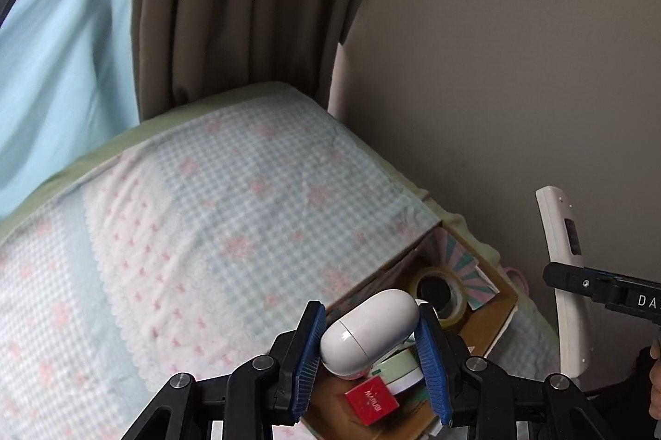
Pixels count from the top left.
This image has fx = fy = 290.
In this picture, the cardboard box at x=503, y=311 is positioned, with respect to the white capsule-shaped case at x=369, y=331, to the right.
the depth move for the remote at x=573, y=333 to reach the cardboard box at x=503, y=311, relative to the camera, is farther
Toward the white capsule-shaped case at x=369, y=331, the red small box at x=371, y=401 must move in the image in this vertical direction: up.
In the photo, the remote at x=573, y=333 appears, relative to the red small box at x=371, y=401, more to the right.
